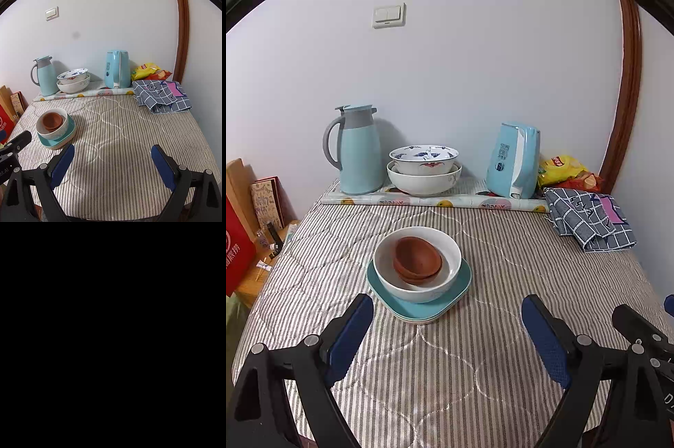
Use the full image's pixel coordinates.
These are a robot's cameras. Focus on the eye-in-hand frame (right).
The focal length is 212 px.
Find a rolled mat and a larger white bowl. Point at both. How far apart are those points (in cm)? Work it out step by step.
Rolled mat: pixel (433, 201), depth ≈ 49.5 cm
Larger white bowl: pixel (423, 180), depth ≈ 45.9 cm
Gap across the image ≈ 4.6 cm
Depth gap = 49.5 − 45.9 = 3.6 cm
Straight-line distance = √(gap across the image² + depth gap²) = √(4.6² + 3.6²) = 5.8 cm
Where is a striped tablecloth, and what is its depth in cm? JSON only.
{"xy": [485, 362], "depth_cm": 24.8}
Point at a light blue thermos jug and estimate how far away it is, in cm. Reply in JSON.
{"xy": [356, 150], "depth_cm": 45.6}
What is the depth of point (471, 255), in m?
0.395
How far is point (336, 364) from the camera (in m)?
0.067
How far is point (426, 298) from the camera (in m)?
0.260
